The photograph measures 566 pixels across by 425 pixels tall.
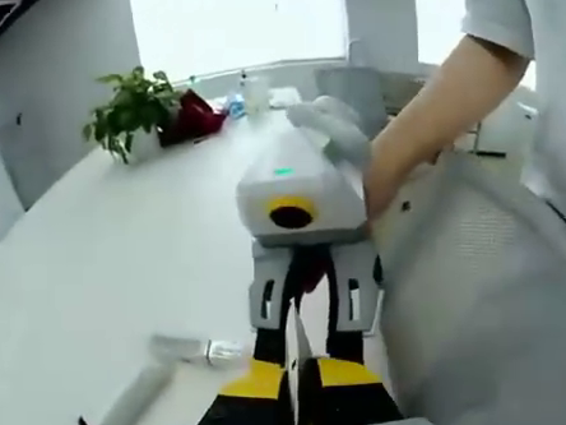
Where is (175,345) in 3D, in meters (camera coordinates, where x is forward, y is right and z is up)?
(0.260, -0.122, -0.146)

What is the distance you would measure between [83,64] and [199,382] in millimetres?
2857

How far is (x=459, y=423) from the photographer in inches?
6.48

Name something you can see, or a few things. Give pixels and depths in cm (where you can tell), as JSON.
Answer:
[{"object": "pale grey fabric storage bag", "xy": [505, 327], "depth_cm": 16.0}, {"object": "potted green plant", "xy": [133, 111], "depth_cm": 73.9}, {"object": "slim white tube", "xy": [296, 346]}]

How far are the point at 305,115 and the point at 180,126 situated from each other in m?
0.918

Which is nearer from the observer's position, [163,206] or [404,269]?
[404,269]

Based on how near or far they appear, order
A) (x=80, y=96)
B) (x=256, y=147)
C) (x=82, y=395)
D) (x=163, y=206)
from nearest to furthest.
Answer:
(x=82, y=395) → (x=163, y=206) → (x=256, y=147) → (x=80, y=96)

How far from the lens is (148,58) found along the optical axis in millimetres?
1900

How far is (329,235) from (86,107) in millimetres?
2885

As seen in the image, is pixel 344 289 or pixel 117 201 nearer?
pixel 344 289

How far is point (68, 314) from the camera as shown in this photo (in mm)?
332

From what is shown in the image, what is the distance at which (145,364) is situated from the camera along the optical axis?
0.234 metres

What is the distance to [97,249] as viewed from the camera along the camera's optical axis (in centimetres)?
47.5

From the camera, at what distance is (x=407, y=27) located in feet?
5.857

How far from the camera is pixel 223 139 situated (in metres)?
0.915

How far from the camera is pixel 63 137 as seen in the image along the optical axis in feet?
6.836

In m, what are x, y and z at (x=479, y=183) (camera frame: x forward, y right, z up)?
(0.215, 0.194, 0.034)

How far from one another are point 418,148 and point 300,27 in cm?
222.9
